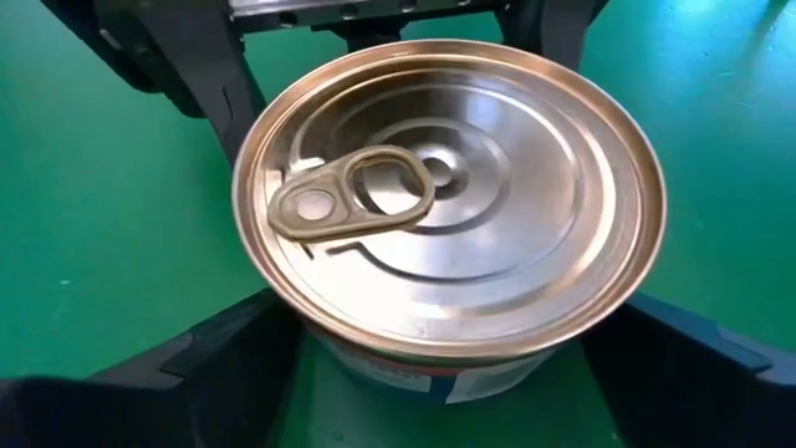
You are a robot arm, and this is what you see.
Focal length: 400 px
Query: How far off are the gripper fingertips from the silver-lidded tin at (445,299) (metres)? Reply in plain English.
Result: Around 0.039 meters, I'd say.
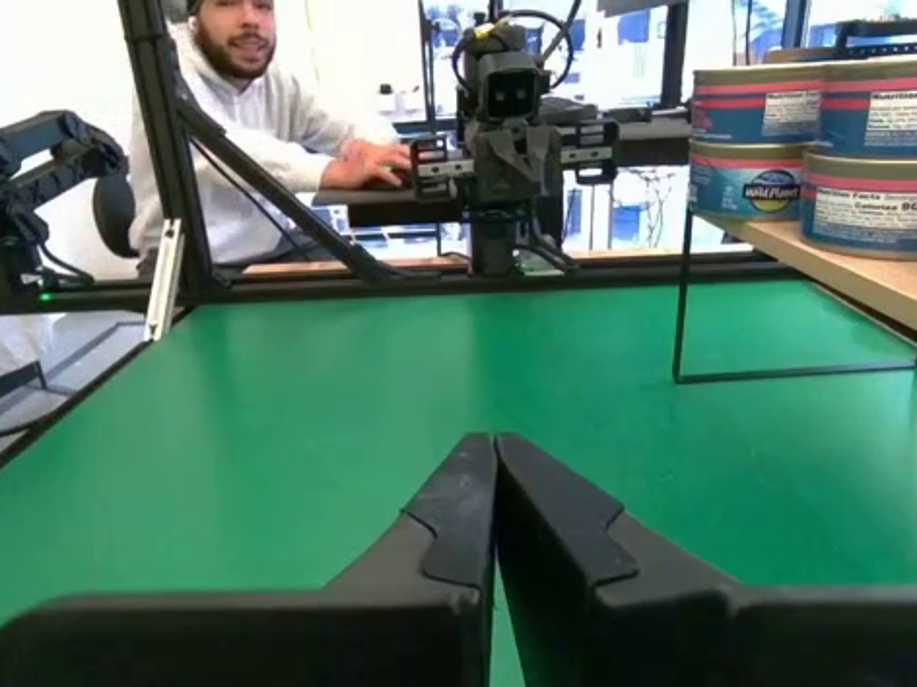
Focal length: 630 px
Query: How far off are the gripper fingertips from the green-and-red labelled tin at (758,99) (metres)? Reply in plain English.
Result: Around 0.345 meters, I'd say.
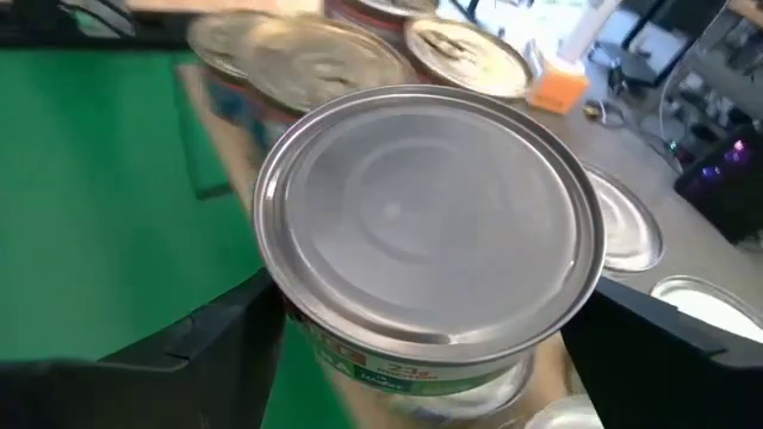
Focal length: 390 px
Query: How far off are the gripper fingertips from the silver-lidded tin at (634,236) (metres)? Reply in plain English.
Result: Around 0.158 meters, I'd say.
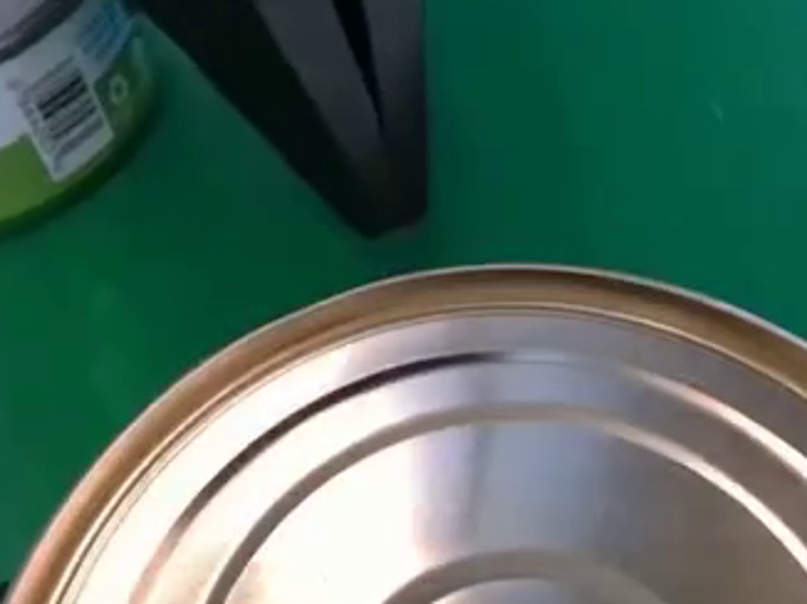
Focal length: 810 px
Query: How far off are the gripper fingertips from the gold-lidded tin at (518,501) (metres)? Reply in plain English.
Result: Around 0.032 meters, I'd say.
